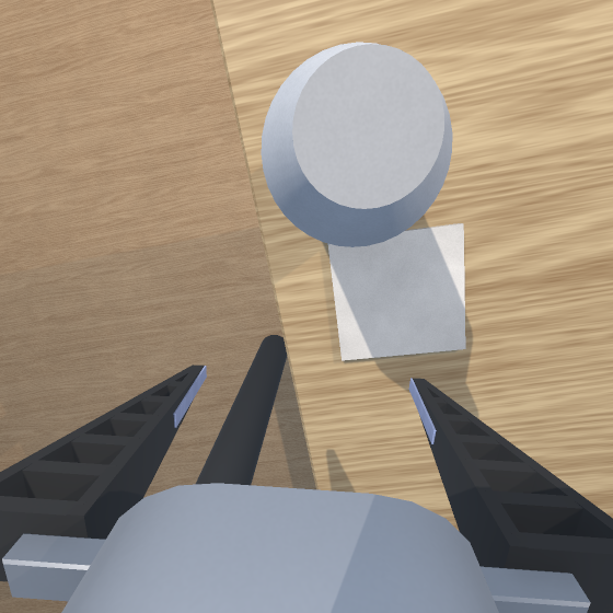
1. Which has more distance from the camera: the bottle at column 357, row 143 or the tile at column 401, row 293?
The tile lies farther out.
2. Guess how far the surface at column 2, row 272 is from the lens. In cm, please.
That's 119.8 centimeters.
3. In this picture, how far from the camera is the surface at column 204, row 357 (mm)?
I'd estimate 1238 millimeters.
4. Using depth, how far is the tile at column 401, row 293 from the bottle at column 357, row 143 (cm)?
My estimate is 17.4 centimeters.
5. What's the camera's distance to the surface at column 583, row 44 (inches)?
The surface at column 583, row 44 sits about 7.8 inches away.
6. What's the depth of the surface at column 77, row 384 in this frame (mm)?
About 1303 millimeters from the camera.
